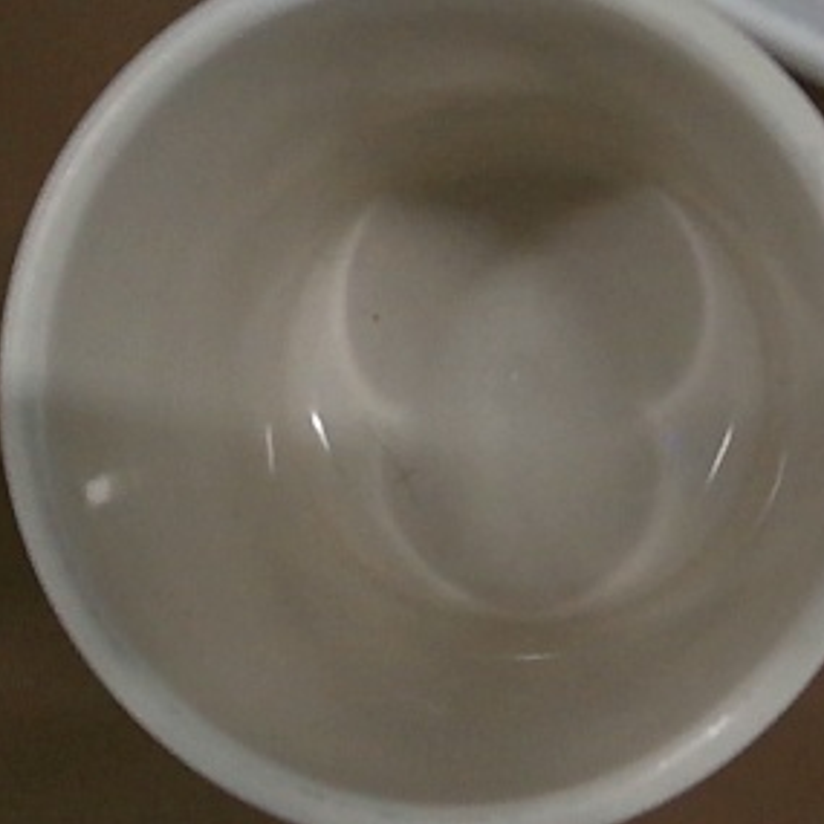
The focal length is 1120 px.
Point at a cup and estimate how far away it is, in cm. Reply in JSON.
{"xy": [452, 339], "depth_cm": 18.9}
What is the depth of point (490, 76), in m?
0.142
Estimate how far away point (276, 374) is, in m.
0.178
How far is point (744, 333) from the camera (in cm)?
18.2
